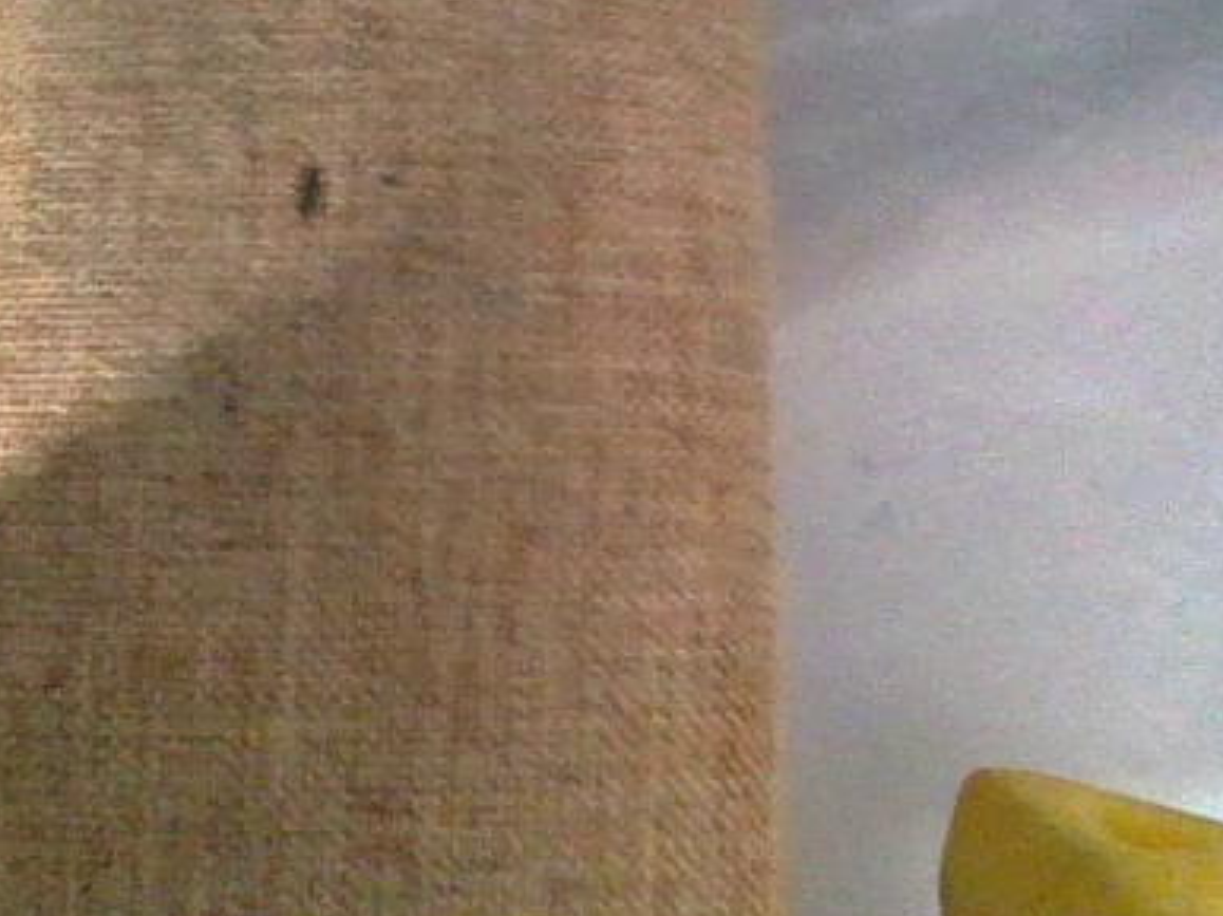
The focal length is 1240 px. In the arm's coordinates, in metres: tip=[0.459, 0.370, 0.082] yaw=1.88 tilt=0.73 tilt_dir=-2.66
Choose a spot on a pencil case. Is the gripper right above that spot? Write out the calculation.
Pencil case: pixel (312, 407)
Spot straight below the gripper: (439, 829)
Gap right in the image: about -0.003 m
Gap up in the image: about 0.027 m
Image right, in the arm's axes = (cos(yaw), sin(yaw)) = (cos(1.88), sin(1.88)) = (-0.304, 0.953)
Image up, in the arm's axes = (-sin(yaw), cos(yaw)) = (-0.953, -0.304)
Move = gap right * image right + gap up * image up = -0.003 * (-0.304, 0.953) + 0.027 * (-0.953, -0.304) = (-0.025, -0.011) m
Goal = tip + move = (0.459, 0.370) + (-0.025, -0.011) = (0.434, 0.359) m
Length of the move = sqrt((-0.025)^2 + (-0.011)^2) = 0.027 m
Lined up (within 0.02 m)? 0.027 >= 0.02, so no
